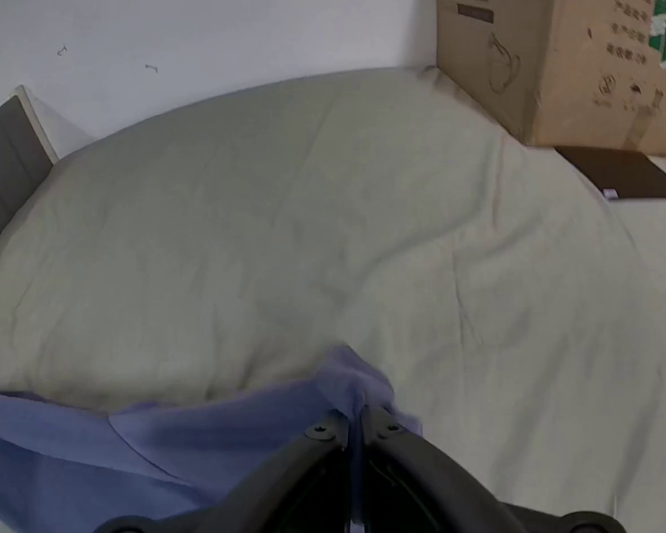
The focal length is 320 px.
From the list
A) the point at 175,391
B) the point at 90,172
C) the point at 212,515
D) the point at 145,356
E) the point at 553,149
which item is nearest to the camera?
the point at 212,515

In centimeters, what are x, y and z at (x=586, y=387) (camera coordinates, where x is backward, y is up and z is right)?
(-20.7, -10.6, 21.9)

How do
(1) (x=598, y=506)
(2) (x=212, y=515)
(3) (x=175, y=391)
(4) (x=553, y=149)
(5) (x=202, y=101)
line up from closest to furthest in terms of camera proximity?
(2) (x=212, y=515) → (1) (x=598, y=506) → (3) (x=175, y=391) → (4) (x=553, y=149) → (5) (x=202, y=101)

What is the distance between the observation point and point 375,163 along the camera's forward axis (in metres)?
0.469

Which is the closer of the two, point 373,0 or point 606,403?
point 606,403

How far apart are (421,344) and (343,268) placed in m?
0.117

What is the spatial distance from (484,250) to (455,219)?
5.6 cm

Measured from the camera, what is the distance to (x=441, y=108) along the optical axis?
0.603 m

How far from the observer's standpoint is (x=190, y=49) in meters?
0.814

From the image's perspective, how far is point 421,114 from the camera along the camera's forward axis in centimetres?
58.6

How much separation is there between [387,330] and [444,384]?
0.071m

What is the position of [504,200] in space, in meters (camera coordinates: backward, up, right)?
(-0.379, 0.090, 0.226)

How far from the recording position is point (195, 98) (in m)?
0.938

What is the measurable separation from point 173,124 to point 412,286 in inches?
33.16

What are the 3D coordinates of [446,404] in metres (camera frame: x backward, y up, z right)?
(-0.228, -0.110, 0.089)

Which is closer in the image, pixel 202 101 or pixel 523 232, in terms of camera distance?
pixel 523 232

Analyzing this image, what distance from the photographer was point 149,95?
0.905 metres

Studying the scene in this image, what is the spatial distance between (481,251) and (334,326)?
0.179 meters

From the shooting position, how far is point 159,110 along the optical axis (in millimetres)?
950

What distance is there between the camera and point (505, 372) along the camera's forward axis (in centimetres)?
23.5

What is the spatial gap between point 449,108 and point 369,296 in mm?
517

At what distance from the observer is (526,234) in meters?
0.333

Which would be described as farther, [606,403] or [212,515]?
[606,403]
